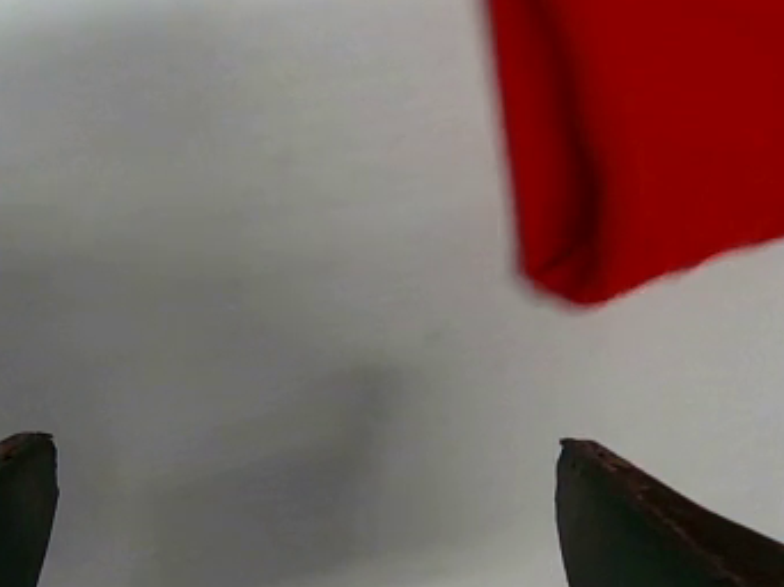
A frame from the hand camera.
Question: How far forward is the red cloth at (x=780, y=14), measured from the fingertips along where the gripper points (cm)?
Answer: 10.0 centimetres

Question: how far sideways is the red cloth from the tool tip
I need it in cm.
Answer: Right by 10.2 centimetres

